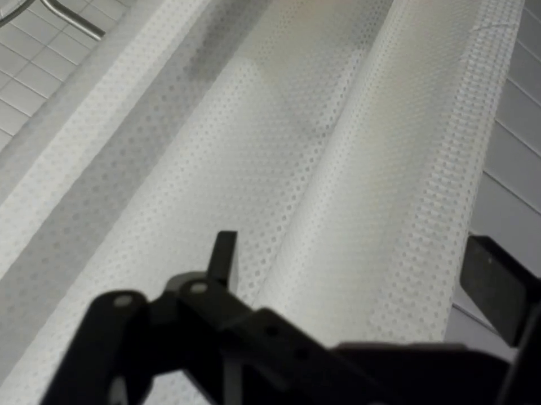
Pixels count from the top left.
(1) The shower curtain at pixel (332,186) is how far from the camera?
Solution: 43.6cm
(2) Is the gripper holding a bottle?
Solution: No
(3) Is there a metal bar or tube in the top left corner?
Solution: Yes
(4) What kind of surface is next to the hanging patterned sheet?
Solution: A tiled wall
